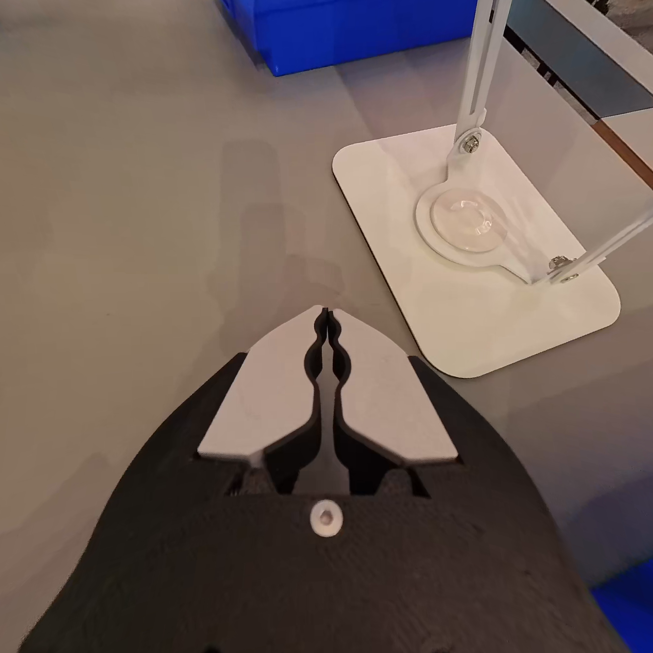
From the viewpoint of this photo, the point at [402, 435] is 69 mm away.
Out of the point at [293, 434] and the point at [56, 453], the one further from the camera is the point at [56, 453].
The depth at the point at [625, 24] is 2013 mm.
Going straight from the point at [13, 160] to the point at [293, 434] covers 339 mm.
The segment joining the point at [277, 261] and the point at [56, 453] has a length of 175 mm.
The picture puts the point at [277, 261] at a depth of 208 mm.
